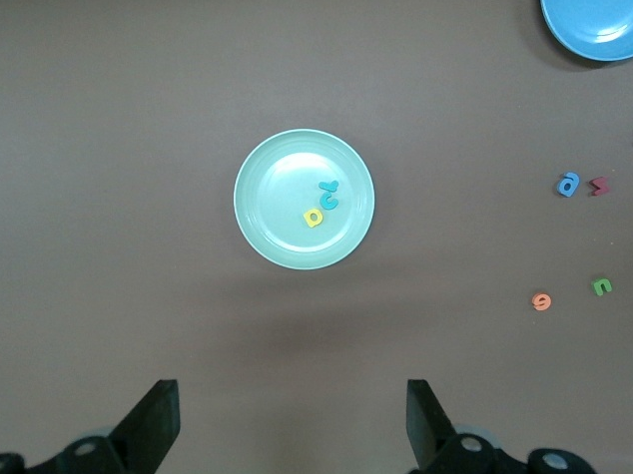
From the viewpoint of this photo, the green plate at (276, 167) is 55.5 cm away.
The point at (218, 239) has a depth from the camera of 57.6 cm.
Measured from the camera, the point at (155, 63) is 54.3 cm away.
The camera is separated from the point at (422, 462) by 12.4 cm.
